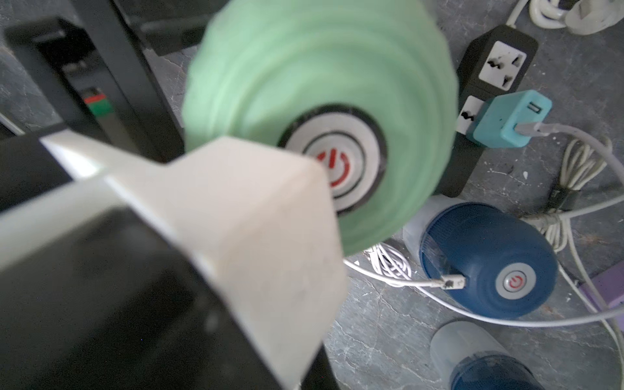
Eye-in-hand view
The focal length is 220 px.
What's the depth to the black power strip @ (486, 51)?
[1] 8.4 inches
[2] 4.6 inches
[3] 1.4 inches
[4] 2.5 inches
[1] 8.4 inches

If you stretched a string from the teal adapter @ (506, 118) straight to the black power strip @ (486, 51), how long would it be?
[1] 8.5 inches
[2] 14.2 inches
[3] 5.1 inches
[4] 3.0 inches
[4] 3.0 inches

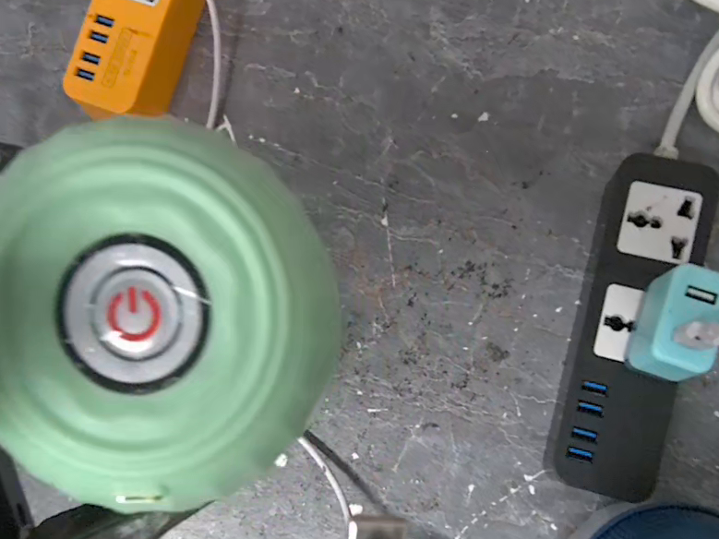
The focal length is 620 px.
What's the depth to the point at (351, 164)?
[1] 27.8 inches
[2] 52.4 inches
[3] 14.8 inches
[3] 14.8 inches

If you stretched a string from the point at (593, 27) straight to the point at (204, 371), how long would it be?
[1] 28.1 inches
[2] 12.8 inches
[2] 12.8 inches

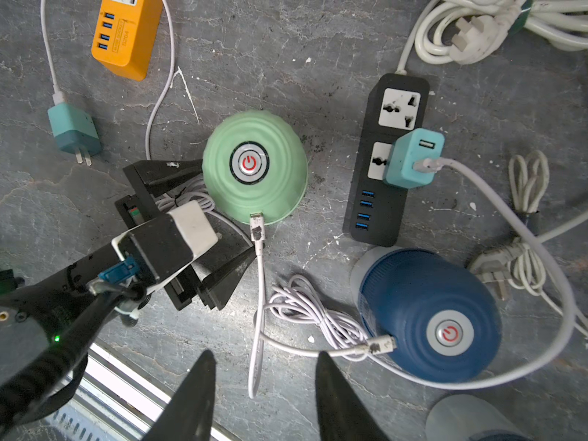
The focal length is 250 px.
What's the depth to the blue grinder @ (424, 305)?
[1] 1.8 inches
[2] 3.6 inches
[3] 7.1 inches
[3] 7.1 inches

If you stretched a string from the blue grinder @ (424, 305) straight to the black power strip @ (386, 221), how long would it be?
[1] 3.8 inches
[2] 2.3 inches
[1] 3.8 inches

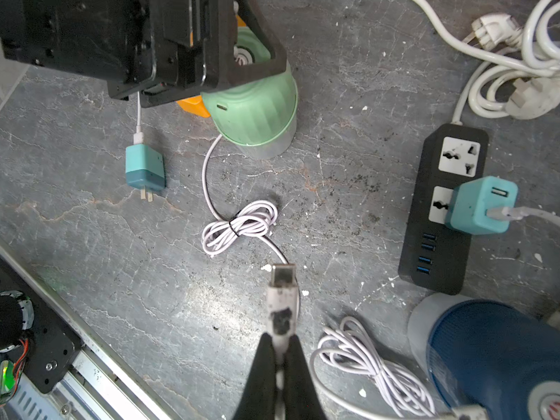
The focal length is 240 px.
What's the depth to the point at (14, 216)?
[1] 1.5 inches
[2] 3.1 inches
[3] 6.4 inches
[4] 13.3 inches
[4] 13.3 inches

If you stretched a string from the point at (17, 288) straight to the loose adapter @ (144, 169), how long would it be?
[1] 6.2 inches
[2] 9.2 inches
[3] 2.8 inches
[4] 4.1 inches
[2] 9.2 inches

